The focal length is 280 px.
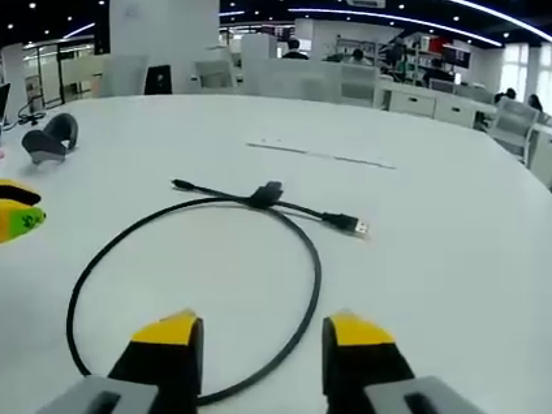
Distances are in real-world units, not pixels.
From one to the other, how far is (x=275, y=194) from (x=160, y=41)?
2.851 meters

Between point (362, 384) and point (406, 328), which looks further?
point (406, 328)

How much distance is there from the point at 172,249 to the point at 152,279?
44 mm

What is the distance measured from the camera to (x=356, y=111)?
2.878ft

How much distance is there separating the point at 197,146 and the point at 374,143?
1.258 feet

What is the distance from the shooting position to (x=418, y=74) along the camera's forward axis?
4.481 m

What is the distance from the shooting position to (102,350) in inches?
6.07

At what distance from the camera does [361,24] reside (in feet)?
15.495

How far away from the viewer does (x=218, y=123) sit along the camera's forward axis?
0.682 m

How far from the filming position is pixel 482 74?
4.521 m

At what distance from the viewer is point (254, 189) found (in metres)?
0.377

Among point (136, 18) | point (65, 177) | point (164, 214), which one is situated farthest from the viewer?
point (136, 18)

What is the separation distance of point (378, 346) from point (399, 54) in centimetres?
616.0

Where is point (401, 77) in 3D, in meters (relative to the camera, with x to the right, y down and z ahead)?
(2.556, -2.521, 4.622)

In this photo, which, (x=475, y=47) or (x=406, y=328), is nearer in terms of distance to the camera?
(x=406, y=328)

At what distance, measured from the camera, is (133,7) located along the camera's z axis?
214.2 cm

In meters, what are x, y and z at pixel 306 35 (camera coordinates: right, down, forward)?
(0.697, -3.575, 4.933)

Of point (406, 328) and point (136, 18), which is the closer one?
point (406, 328)

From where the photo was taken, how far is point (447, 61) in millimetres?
3752

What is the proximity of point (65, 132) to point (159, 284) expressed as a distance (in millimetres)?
549

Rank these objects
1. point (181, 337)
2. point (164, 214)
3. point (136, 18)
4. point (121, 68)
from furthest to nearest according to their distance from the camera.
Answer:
point (136, 18) → point (121, 68) → point (164, 214) → point (181, 337)

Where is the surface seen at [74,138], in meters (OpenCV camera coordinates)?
(-0.474, -0.154, 0.506)

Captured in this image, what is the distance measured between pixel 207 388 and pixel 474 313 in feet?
0.755
